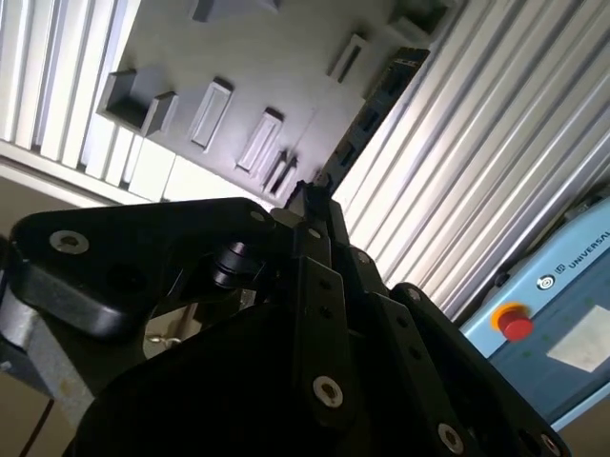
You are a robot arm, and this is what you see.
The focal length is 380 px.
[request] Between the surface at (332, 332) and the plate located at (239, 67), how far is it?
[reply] About 27.5 cm.
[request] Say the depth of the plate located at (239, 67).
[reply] About 30.0 cm.
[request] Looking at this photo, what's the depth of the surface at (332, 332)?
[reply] About 7.7 cm.
